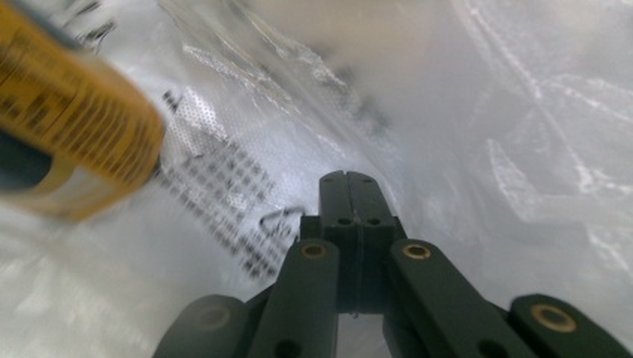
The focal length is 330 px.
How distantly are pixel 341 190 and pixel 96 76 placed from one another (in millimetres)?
86

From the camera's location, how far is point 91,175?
0.110 m

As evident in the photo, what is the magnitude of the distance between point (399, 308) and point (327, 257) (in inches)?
0.78

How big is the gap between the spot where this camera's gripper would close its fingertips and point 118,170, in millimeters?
82

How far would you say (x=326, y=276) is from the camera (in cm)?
6.3

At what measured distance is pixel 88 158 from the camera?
106 mm

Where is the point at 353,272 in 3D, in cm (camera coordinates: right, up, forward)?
(0.9, -2.3, 8.0)

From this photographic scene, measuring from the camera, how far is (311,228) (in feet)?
0.282

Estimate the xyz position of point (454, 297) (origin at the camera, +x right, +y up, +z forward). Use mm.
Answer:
(25, -21, 59)

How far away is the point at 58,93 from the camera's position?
9.2 centimetres

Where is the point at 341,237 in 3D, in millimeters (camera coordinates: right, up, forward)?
(6, -14, 80)

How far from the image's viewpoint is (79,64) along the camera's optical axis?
9.8 cm

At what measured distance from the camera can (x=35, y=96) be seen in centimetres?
8.6

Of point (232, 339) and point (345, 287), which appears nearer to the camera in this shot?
point (232, 339)

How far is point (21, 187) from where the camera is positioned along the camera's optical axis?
0.094m

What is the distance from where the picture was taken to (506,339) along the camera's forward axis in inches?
1.89

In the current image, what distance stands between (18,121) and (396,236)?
4.05 inches

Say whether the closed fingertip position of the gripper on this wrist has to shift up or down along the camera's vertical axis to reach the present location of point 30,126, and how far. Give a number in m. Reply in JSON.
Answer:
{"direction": "up", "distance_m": 0.023}

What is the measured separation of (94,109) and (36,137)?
0.060 feet

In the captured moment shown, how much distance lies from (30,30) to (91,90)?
0.020m

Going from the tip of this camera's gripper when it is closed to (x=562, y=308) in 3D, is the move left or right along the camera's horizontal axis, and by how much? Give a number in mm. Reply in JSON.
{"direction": "right", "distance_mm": 35}

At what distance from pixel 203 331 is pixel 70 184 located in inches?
3.34

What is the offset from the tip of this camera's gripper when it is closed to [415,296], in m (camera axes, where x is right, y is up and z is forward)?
(0.010, -0.014, -0.052)

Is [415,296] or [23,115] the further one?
[23,115]
